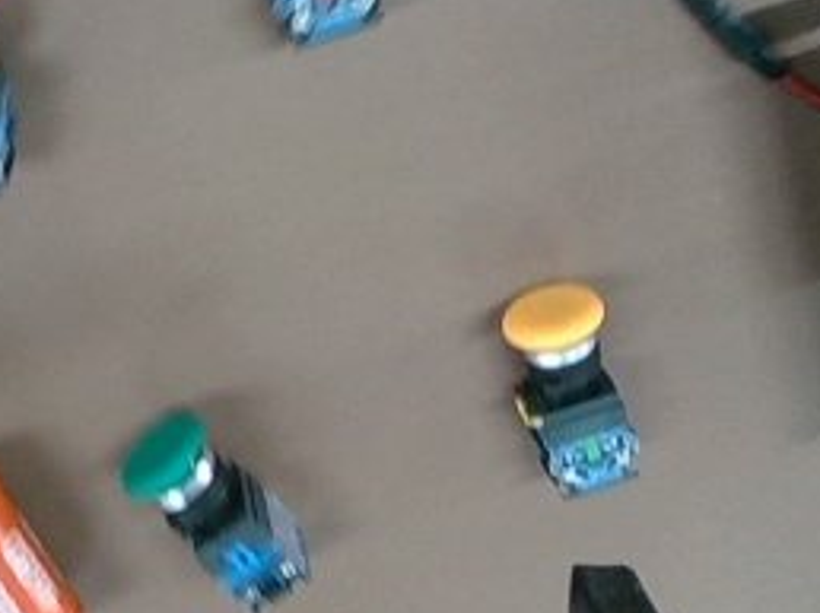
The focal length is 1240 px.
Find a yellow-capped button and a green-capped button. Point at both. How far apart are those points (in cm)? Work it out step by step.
Yellow-capped button: at (548, 319), depth ≈ 46.8 cm
Green-capped button: at (166, 452), depth ≈ 46.6 cm
Offset across the image ≈ 15.3 cm
Depth offset = 46.8 - 46.6 = 0.2 cm
Straight-line distance = sqrt(offset across the image^2 + depth offset^2) = sqrt(15.3^2 + 0.2^2) = 15.3 cm
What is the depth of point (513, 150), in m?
0.47
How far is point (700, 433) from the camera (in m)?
0.51
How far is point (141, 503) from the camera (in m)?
0.50
